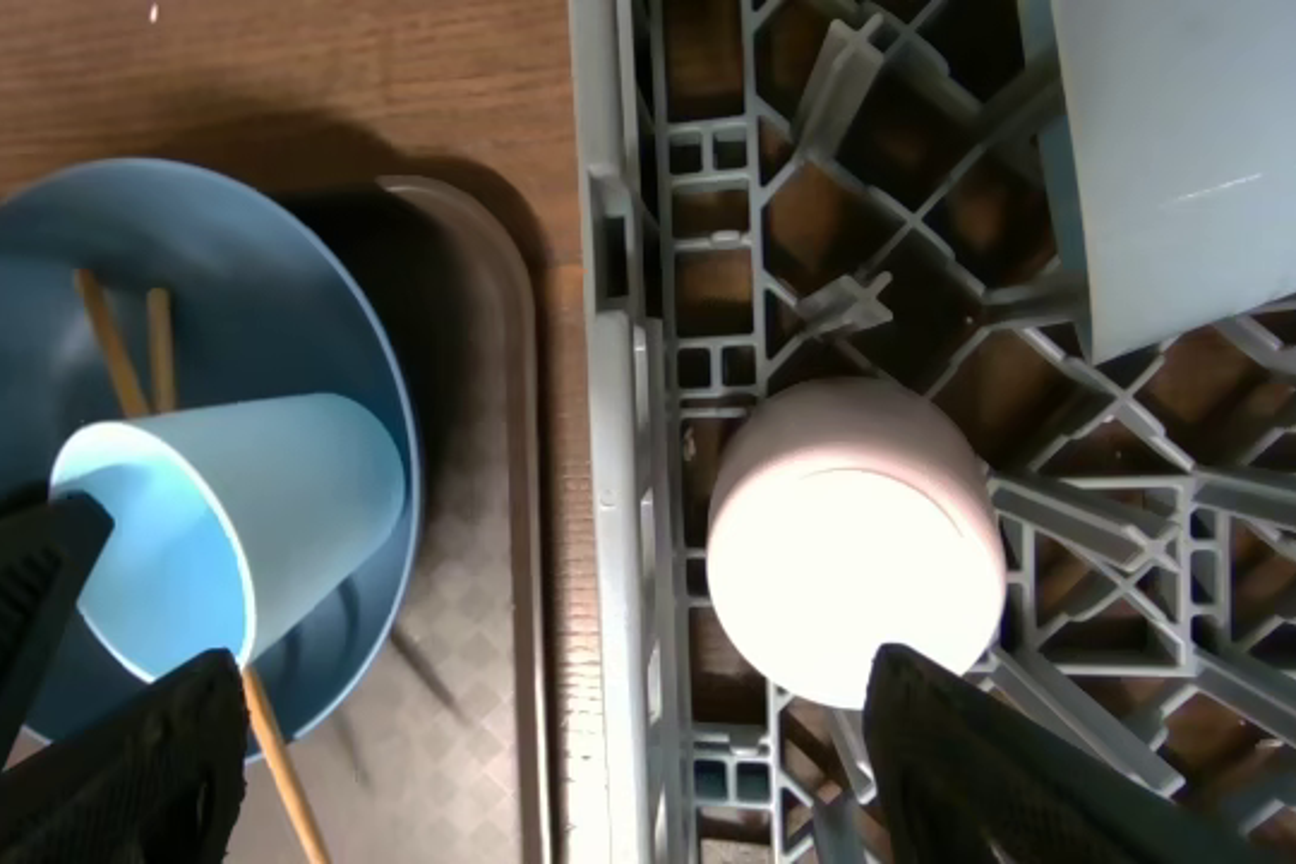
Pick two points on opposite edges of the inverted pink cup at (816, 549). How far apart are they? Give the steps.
Real size ≈ 5.7 cm
Edges: (707, 574), (993, 509)
Size in the image = √((993 - 707)² + (574 - 509)²) = 293 px
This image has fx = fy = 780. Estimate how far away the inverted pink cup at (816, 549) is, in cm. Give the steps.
Distance = focal length · real size / size in the image = 780 · 5.7 / 293 = 15.2 cm
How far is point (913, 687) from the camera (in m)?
0.083
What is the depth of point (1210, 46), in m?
0.114
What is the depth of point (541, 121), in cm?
26.8
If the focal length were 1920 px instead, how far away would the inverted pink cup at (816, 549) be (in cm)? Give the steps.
Distance = focal length · real size / size in the image = 1920 · 5.7 / 293 = 37.4 cm
